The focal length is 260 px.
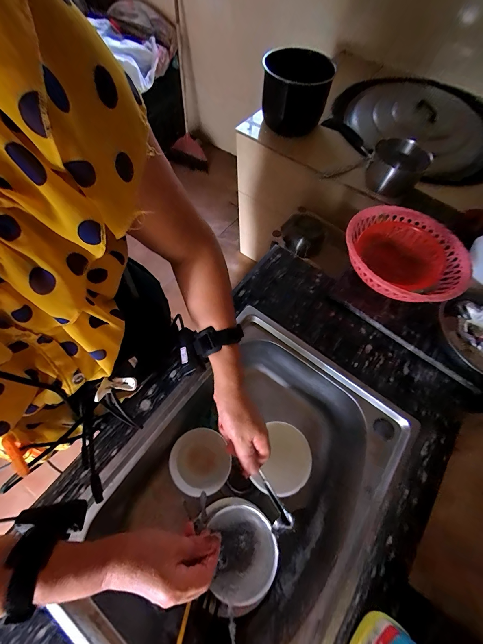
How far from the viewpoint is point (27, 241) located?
182mm

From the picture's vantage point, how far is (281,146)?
3.092 ft

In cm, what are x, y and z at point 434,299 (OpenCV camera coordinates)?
(37.0, -4.2, 50.6)

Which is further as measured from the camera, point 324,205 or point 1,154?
point 324,205

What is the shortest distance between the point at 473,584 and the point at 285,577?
0.962 feet

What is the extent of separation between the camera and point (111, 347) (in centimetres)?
29.4

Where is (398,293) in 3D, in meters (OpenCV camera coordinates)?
(0.303, -0.055, 0.509)

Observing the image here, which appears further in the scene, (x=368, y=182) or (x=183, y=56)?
(x=183, y=56)

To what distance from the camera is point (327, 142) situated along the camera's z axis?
897mm

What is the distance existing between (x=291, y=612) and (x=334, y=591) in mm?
74

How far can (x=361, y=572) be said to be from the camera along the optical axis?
41.1cm

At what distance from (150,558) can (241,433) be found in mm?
165

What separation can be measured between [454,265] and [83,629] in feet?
2.932

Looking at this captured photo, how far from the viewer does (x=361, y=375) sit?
1.737 feet

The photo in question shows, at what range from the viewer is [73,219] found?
0.571ft

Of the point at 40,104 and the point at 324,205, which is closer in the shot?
the point at 40,104

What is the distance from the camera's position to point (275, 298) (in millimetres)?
607

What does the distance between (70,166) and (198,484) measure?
22.93 inches

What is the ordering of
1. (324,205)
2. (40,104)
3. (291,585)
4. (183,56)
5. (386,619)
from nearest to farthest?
(40,104)
(386,619)
(291,585)
(324,205)
(183,56)

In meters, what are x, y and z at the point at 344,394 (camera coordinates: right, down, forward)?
(0.207, 0.146, 0.529)

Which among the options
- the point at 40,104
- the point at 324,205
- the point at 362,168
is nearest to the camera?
the point at 40,104

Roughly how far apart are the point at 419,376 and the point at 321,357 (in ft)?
0.662

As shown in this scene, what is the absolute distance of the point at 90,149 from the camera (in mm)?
167
